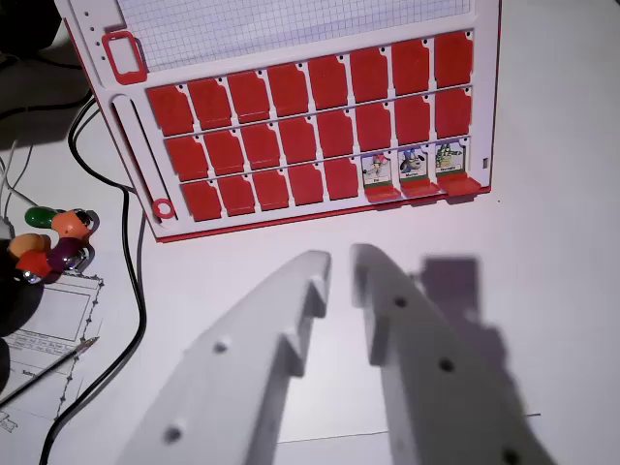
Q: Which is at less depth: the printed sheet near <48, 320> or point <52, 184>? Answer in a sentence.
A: Of the printed sheet near <48, 320> and point <52, 184>, nearest the camera position is the printed sheet near <48, 320>.
